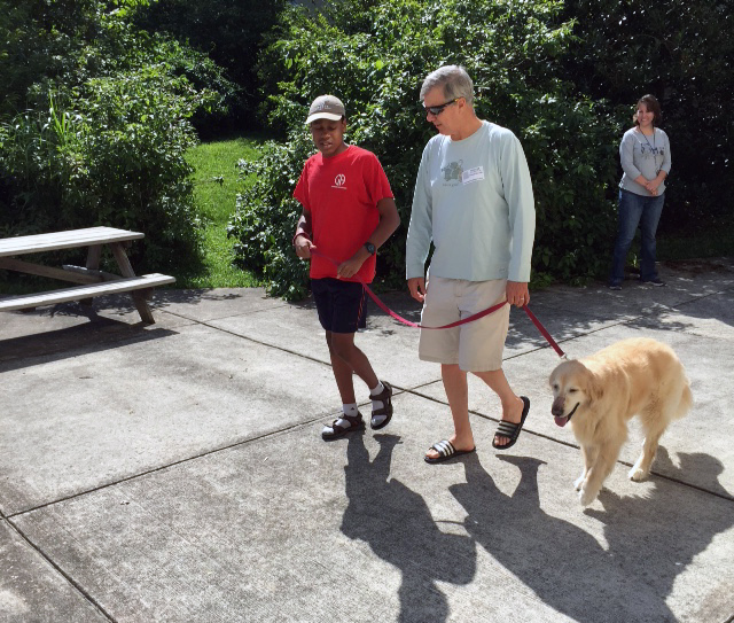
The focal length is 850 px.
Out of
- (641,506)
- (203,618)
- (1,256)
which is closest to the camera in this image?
(203,618)

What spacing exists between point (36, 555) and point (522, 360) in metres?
3.74

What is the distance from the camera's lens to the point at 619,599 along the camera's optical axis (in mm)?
3176

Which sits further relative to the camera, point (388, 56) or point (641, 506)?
point (388, 56)

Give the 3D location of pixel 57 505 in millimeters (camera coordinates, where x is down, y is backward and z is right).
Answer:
(912, -4008, -1454)

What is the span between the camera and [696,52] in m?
10.3

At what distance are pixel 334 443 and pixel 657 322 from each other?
3.68 m

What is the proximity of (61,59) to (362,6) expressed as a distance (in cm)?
609

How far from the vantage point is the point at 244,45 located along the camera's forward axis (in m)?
18.6

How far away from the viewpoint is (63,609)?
10.5ft

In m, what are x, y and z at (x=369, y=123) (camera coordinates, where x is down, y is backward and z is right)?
(-1.87, -8.45, 0.03)

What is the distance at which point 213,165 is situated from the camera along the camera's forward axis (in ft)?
46.7

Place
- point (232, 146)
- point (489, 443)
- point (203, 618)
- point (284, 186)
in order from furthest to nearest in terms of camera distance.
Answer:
point (232, 146) → point (284, 186) → point (489, 443) → point (203, 618)

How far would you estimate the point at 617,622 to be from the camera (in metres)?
3.04

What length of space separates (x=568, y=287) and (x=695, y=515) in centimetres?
501

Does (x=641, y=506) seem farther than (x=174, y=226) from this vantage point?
No

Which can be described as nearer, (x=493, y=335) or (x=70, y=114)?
(x=493, y=335)

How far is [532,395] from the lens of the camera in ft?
18.0

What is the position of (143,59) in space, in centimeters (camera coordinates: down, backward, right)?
(-365, -1234, -323)

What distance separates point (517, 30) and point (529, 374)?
5074 millimetres

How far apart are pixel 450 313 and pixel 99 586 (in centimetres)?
204

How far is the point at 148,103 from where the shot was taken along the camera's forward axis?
943 cm

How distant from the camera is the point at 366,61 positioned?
29.9ft
